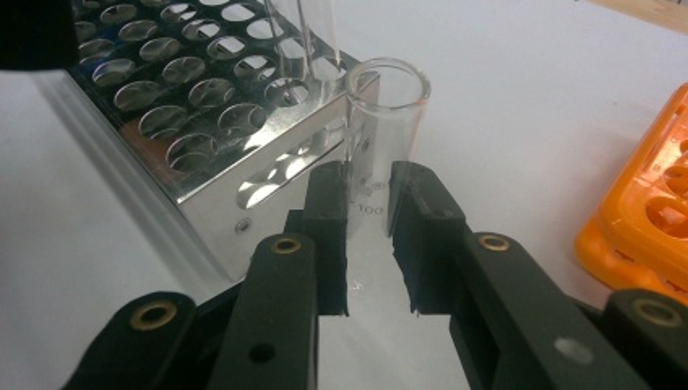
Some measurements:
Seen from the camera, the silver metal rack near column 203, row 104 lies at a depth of 14.6cm.
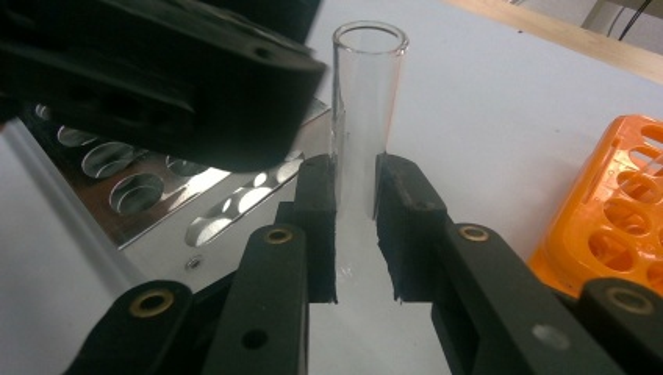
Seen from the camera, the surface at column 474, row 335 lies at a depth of 6.5cm.
